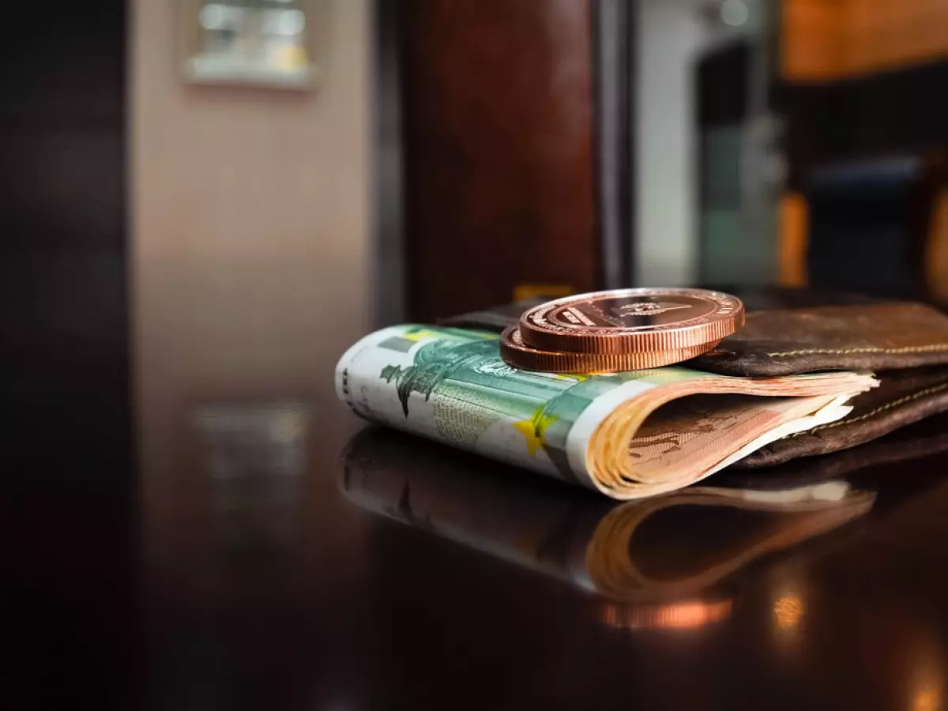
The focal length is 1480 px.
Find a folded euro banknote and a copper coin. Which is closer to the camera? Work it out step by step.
Folded euro banknote: at (582, 408), depth ≈ 23.6 cm
Copper coin: at (633, 321), depth ≈ 26.1 cm
Compare the depths: 23.6 < 26.1
Closer to the camera: folded euro banknote
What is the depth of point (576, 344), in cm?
25.2
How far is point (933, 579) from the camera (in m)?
0.205
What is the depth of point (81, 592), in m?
0.202
